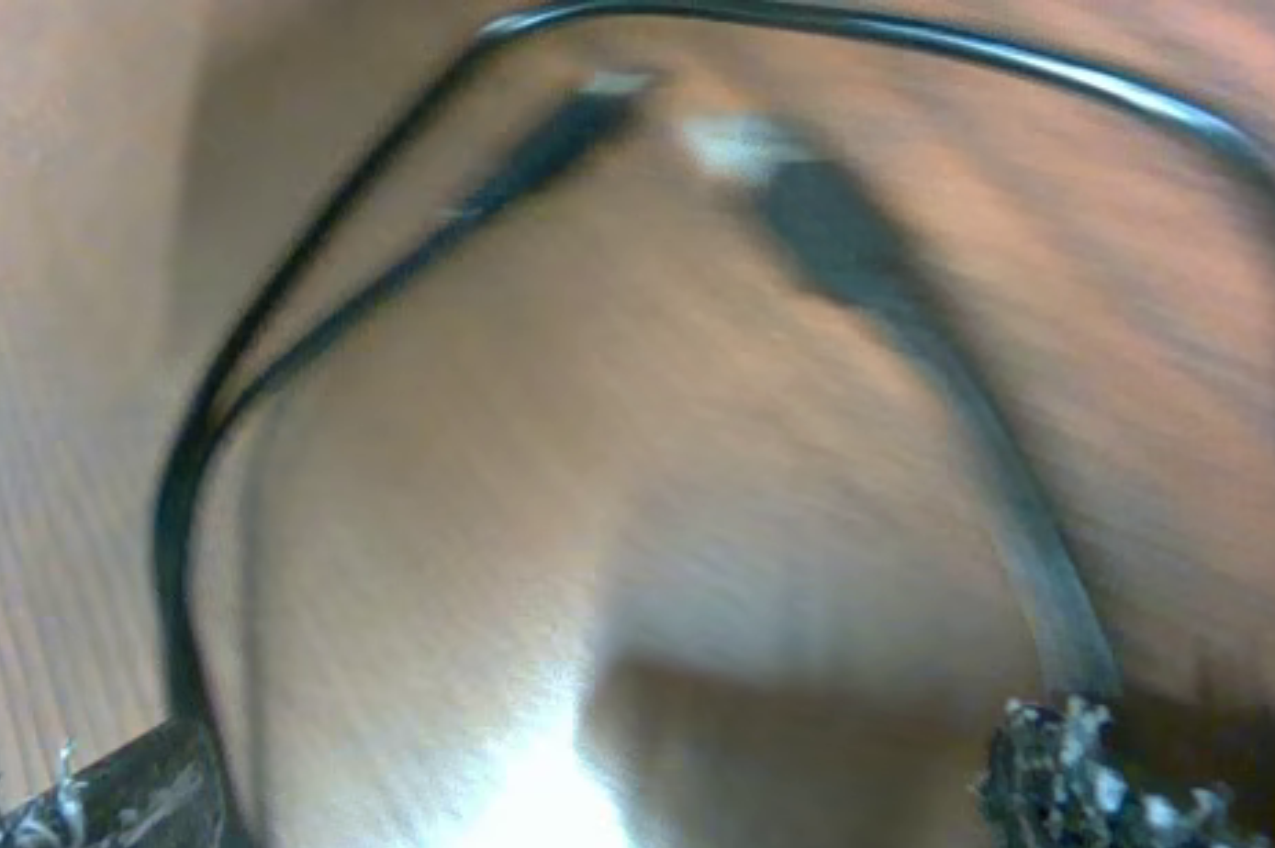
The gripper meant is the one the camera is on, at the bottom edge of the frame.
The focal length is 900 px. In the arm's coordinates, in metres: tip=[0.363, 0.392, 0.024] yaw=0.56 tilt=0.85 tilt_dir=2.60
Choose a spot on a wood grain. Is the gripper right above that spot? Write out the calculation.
Wood grain: at (623, 656)
Where the gripper would land: (680, 811)
Error right in the image ≈ -0.007 m
Error up in the image ≈ 0.021 m
Image right, in the arm's axes = (cos(yaw), sin(yaw)) = (cos(0.56), sin(0.56)) = (0.847, 0.531)
Image up, in the arm's axes = (-sin(yaw), cos(yaw)) = (-0.531, 0.847)
Move = error right · image right + error up · image up = -0.007 · (0.847, 0.531) + 0.021 · (-0.531, 0.847) = (-0.017, 0.014) m
New position = tip + move = (0.363, 0.392) + (-0.017, 0.014) = (0.346, 0.406) m
Length of the move = √((-0.017)² + 0.014²) = 0.022 m
Lined up (within 0.02 m)? 0.022 ≥ 0.02, so no
